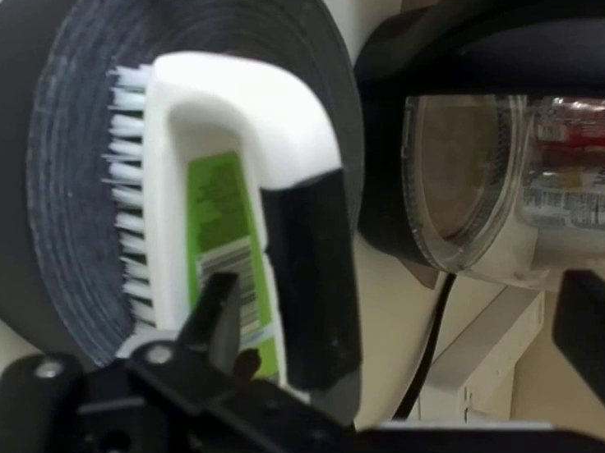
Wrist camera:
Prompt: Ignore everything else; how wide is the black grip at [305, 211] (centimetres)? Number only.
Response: 1.9

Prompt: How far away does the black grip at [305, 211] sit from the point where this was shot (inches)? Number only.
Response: 5.3

